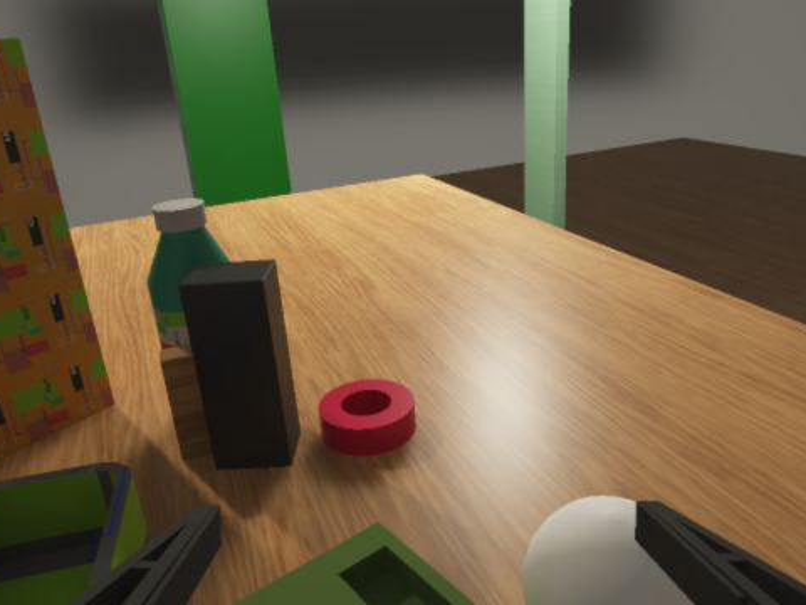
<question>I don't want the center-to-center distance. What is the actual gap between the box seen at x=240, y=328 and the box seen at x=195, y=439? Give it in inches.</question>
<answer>0.2</answer>
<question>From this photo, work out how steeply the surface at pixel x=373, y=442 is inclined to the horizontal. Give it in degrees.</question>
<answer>90</answer>
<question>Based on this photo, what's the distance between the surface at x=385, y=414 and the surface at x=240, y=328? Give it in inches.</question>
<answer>4.1</answer>
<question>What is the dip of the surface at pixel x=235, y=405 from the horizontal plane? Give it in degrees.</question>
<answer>90</answer>
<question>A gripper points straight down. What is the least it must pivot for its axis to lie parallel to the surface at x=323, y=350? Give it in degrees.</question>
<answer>90</answer>
